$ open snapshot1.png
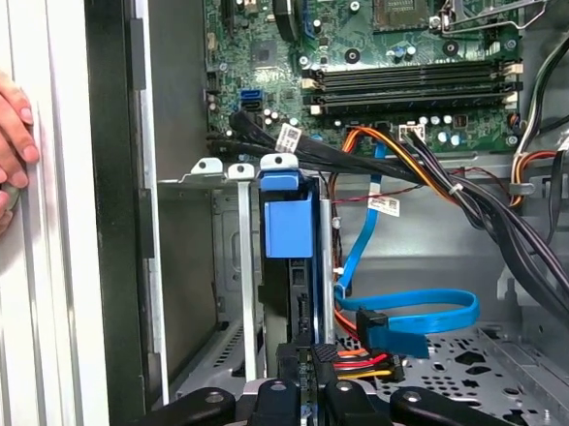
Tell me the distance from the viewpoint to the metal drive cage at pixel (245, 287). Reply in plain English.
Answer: Around 184 mm.
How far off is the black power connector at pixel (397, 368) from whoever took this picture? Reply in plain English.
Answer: The camera is 184 mm from the black power connector at pixel (397, 368).
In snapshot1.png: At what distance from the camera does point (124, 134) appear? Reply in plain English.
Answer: 168 mm, roughly.
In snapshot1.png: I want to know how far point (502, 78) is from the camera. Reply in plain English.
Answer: 286 mm from the camera.
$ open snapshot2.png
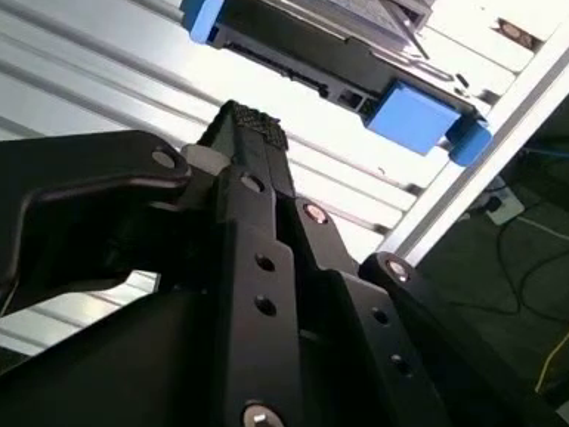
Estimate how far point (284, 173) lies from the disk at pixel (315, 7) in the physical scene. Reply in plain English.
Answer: Somewhere around 94 mm.
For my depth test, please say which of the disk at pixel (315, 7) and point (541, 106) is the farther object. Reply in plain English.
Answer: Point (541, 106), I'd say.
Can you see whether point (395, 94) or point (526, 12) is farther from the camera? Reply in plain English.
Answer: Point (526, 12), it's more distant.
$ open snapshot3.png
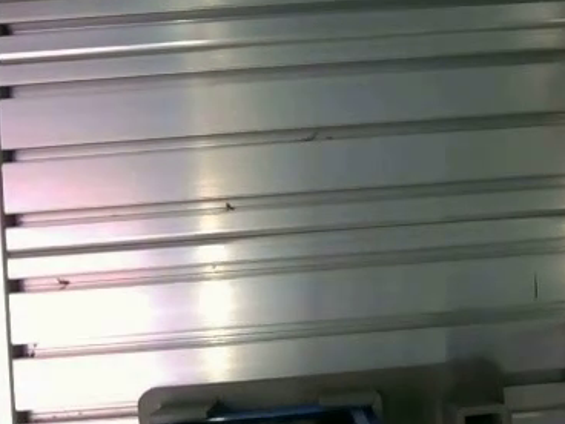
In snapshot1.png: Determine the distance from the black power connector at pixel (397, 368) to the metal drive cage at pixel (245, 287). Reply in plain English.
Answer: About 82 mm, straight-line.
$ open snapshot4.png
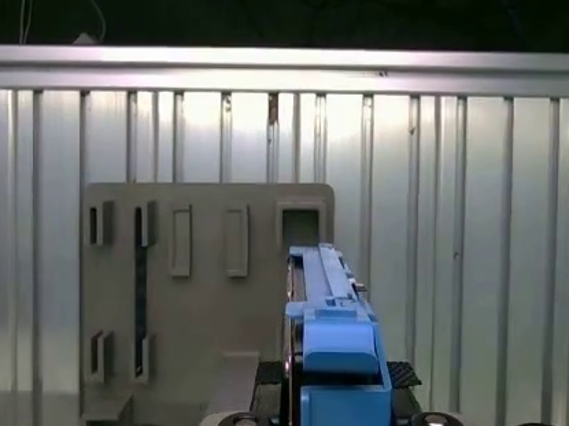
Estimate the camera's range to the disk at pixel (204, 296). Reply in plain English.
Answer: It's 460 mm away.
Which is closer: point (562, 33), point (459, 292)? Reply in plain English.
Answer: Going with point (459, 292).
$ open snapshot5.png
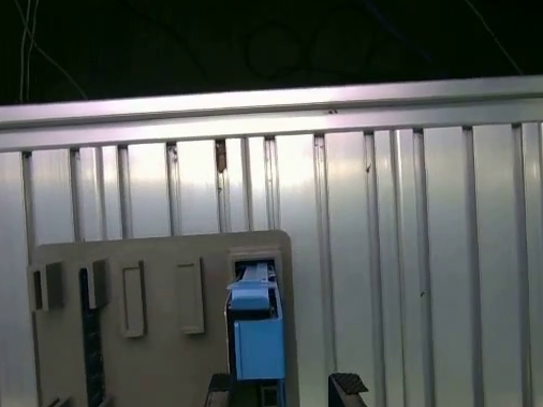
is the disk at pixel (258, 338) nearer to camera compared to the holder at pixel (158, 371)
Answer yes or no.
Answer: Yes.
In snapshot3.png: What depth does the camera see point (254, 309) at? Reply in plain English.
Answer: It's about 370 mm away.
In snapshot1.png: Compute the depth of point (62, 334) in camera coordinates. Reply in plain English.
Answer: About 370 mm.
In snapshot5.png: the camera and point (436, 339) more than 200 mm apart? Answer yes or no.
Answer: Yes.
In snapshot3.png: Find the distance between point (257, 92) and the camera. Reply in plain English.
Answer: The depth is 390 mm.
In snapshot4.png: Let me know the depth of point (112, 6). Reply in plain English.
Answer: 1256 mm from the camera.
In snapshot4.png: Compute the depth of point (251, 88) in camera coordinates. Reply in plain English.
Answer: Close to 454 mm.
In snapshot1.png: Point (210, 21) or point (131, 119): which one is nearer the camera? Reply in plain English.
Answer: It looks like point (131, 119) is nearer.
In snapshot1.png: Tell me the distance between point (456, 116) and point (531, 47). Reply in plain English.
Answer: roughly 84 mm
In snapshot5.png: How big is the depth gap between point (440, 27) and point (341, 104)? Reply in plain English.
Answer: Around 844 mm deeper.
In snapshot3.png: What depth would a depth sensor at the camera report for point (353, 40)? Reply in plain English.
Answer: I'd estimate 392 mm.
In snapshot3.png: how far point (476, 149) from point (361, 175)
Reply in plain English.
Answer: It comes to 74 mm.
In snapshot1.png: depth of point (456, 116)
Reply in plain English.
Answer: Point (456, 116) sits about 293 mm away.
